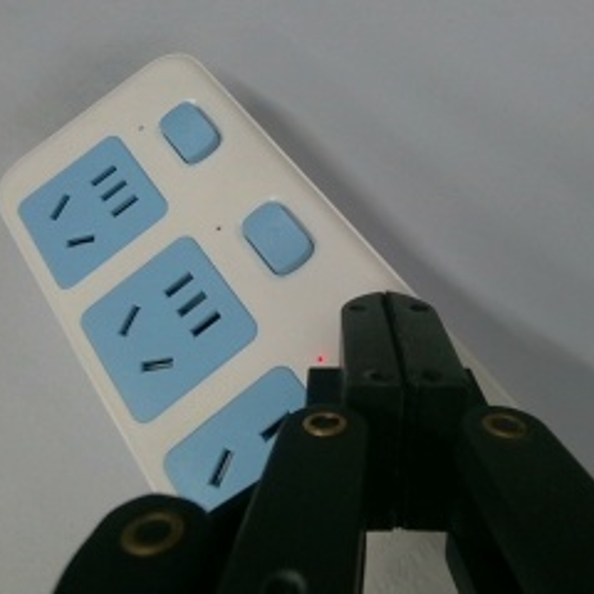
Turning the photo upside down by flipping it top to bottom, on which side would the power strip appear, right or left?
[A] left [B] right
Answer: [A] left
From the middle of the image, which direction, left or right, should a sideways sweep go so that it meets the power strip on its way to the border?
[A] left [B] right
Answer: [A] left
